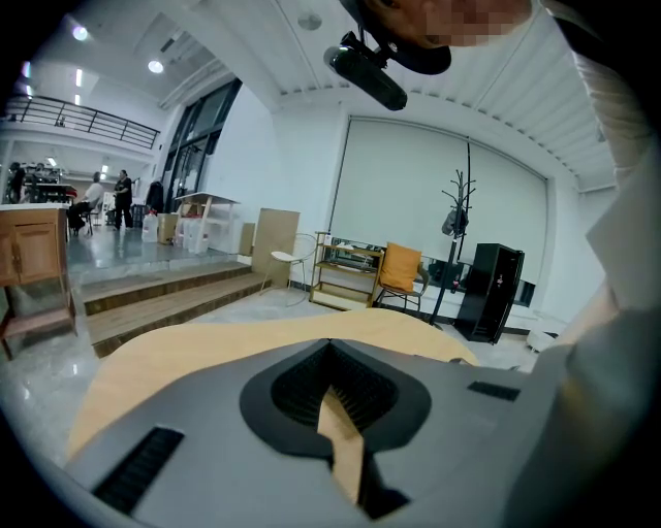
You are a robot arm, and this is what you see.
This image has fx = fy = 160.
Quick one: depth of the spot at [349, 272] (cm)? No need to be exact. ~162 centimetres
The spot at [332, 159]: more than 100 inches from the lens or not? no
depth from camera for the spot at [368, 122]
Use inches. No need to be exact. ~69 inches
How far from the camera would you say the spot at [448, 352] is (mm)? ~401 millimetres
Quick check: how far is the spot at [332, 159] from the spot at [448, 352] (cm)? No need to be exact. ~216 centimetres
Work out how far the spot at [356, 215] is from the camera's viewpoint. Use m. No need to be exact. ~1.94 metres
